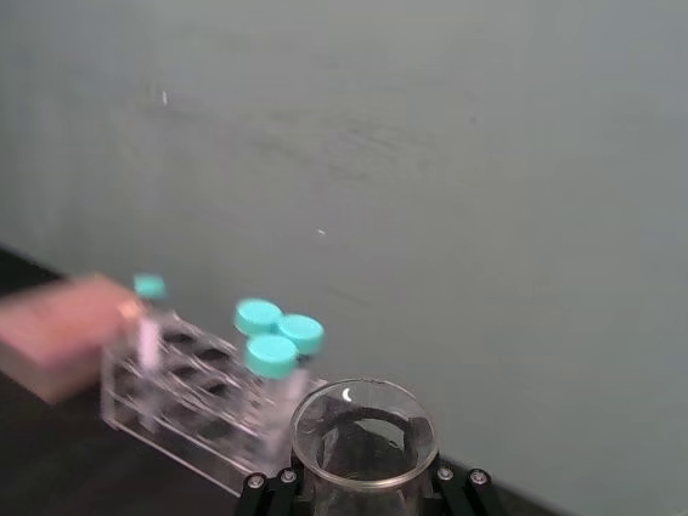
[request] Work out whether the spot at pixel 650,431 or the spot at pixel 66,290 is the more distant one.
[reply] spot at pixel 650,431
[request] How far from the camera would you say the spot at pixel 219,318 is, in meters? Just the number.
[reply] 0.87
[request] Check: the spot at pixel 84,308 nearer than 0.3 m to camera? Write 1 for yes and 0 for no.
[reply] 0
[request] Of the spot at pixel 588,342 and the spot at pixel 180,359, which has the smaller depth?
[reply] spot at pixel 180,359
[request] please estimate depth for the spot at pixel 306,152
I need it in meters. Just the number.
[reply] 0.71
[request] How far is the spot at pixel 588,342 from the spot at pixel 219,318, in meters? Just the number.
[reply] 0.60
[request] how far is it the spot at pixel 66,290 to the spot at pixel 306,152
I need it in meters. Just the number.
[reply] 0.38
